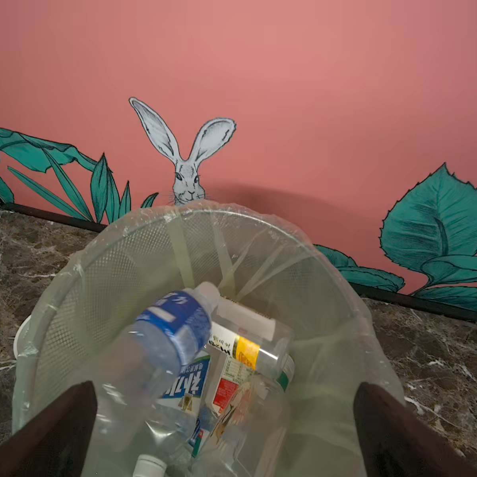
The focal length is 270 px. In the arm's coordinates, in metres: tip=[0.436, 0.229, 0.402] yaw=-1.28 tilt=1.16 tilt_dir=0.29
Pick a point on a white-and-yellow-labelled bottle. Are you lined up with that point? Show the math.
White-and-yellow-labelled bottle: pixel (240, 346)
Going straight down, the gripper lands at: (220, 462)
Error right in the picture ≈ 0.024 m
Error up in the picture ≈ 0.089 m
Picture right, in the arm's axes = (cos(yaw), sin(yaw)) = (cos(-1.28), sin(-1.28)) = (0.287, -0.958)
Picture up, in the arm's axes = (-sin(yaw), cos(yaw)) = (0.958, 0.287)
Move = error right × picture right + error up × picture up = 0.024 × (0.287, -0.958) + 0.089 × (0.958, 0.287) = (0.092, 0.003) m
Target = tip + move = (0.436, 0.229) + (0.092, 0.003) = (0.528, 0.232) m
Length of the move = √(0.092² + 0.003²) = 0.092 m
Lined up (within 0.02 m)? 0.092 ≥ 0.02, so no
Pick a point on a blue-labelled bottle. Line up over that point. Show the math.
Blue-labelled bottle: pixel (171, 334)
Going straight down, the gripper lands at: (220, 462)
Error right in the picture ≈ -0.045 m
Error up in the picture ≈ 0.078 m
Picture right, in the arm's axes = (cos(yaw), sin(yaw)) = (cos(-1.28), sin(-1.28)) = (0.287, -0.958)
Picture up, in the arm's axes = (-sin(yaw), cos(yaw)) = (0.958, 0.287)
Move = error right × picture right + error up × picture up = -0.045 × (0.287, -0.958) + 0.078 × (0.958, 0.287) = (0.062, 0.065) m
Target = tip + move = (0.436, 0.229) + (0.062, 0.065) = (0.498, 0.294) m
Length of the move = √(0.062² + 0.065²) = 0.090 m
Lined up before the move (within 0.02 m)? 0.090 ≥ 0.02, so no
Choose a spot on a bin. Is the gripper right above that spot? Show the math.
Bin: pixel (133, 235)
Going straight down, the gripper lands at: (220, 462)
Error right in the picture ≈ -0.086 m
Error up in the picture ≈ 0.156 m
Picture right, in the arm's axes = (cos(yaw), sin(yaw)) = (cos(-1.28), sin(-1.28)) = (0.287, -0.958)
Picture up, in the arm's axes = (-sin(yaw), cos(yaw)) = (0.958, 0.287)
Move = error right × picture right + error up × picture up = -0.086 × (0.287, -0.958) + 0.156 × (0.958, 0.287) = (0.125, 0.127) m
Target = tip + move = (0.436, 0.229) + (0.125, 0.127) = (0.561, 0.356) m
Length of the move = √(0.125² + 0.127²) = 0.178 m
Lined up (within 0.02 m)? 0.178 ≥ 0.02, so no
